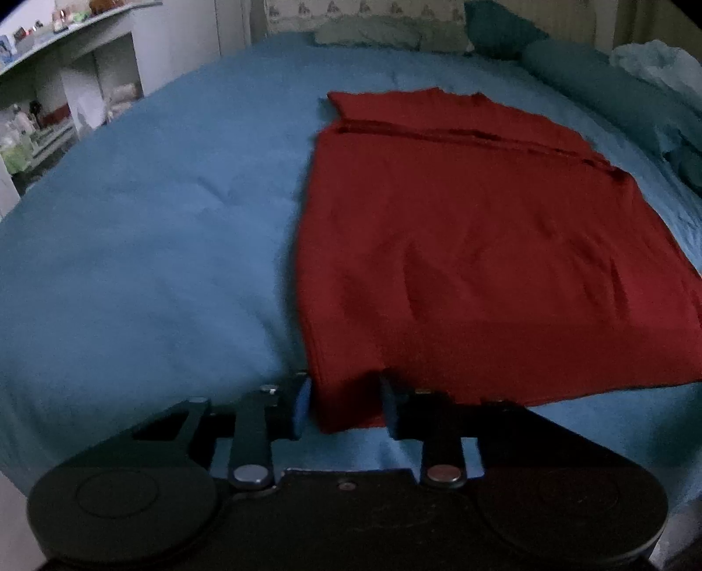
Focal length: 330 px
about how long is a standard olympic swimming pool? an olympic swimming pool is 50 metres long.
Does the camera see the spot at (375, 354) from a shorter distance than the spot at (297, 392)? No.
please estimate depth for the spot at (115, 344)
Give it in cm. 15.7
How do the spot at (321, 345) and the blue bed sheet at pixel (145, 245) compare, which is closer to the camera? spot at (321, 345)
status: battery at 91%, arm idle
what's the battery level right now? the battery is at 91%.
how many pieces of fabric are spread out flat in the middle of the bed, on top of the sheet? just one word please one
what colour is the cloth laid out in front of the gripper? the cloth is red.
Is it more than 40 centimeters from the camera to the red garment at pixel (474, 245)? No.
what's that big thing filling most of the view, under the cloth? it's a bed with a sheet over it.
